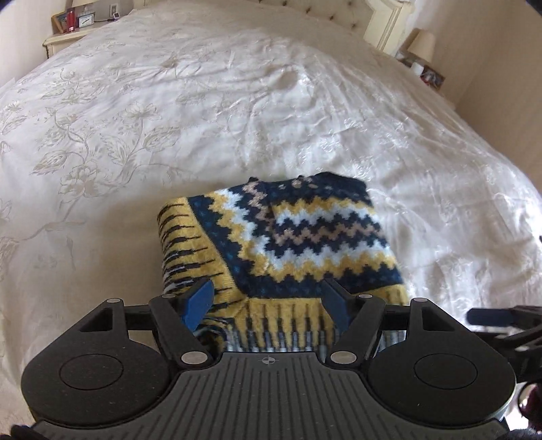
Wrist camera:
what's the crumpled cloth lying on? a bed with a pale bedspread
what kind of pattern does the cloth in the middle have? it has wavy zigzag bands in dark navy, yellow and grey.
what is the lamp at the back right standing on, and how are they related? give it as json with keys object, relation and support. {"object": "lamp", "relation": "on", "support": "small table or nightstand"}
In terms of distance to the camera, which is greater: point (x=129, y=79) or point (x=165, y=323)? Point (x=129, y=79).
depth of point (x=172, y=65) 45.8 cm.
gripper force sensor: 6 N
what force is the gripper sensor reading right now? 6 N
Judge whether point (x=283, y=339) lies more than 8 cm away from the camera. Yes.
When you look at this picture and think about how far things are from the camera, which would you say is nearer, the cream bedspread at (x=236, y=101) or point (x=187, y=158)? Point (x=187, y=158).
